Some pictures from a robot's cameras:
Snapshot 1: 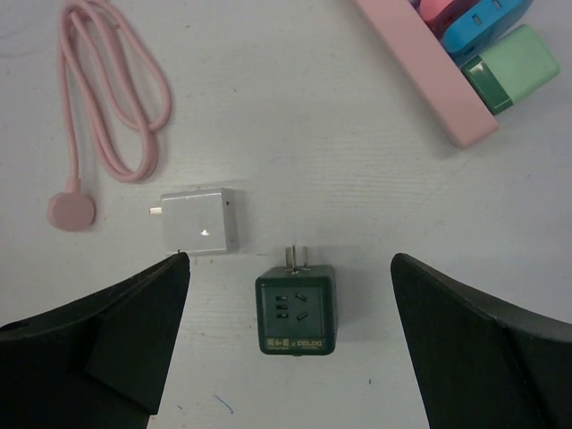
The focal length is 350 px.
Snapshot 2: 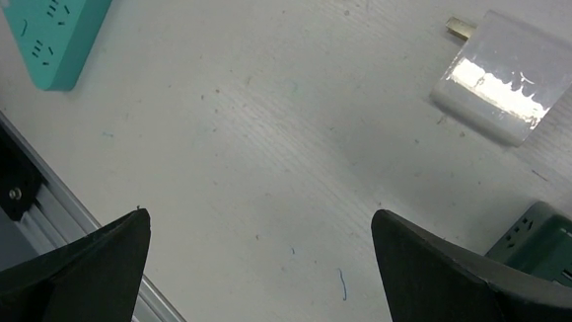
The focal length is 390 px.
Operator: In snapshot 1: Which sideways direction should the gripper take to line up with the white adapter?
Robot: left
